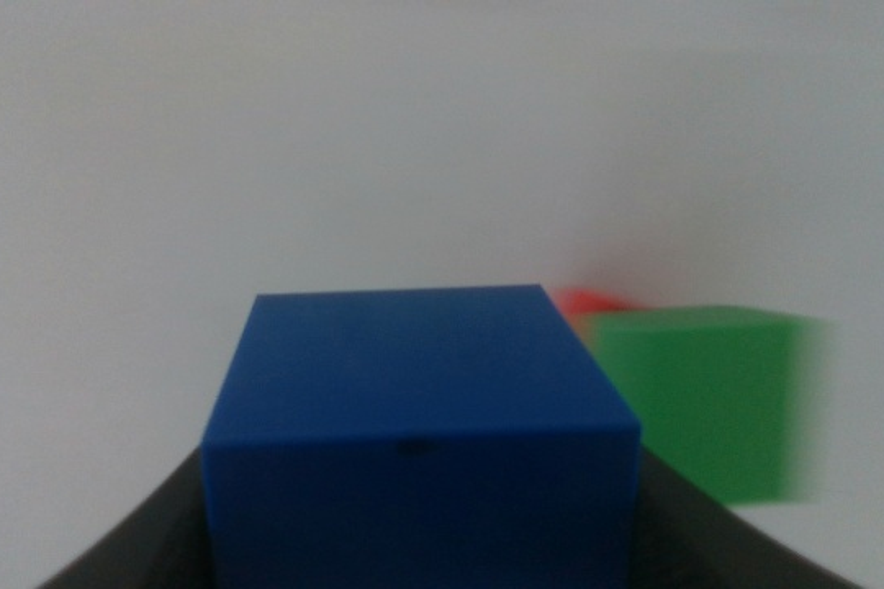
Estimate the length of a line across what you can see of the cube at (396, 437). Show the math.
Real span: about 5.5 cm
Edge pixels: (203, 437), (639, 437)
Span in the image = 639 - 203 = 436 px
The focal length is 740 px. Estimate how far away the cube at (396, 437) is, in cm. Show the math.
Depth = focal length * real span / span in the image = 740 * 5.5 / 436 = 9.3 cm
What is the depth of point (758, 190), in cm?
29.2
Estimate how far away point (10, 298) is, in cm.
28.5
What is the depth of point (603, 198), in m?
0.290
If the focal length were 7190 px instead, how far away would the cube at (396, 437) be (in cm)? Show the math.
Depth = focal length * real span / span in the image = 7190 * 5.5 / 436 = 90.7 cm
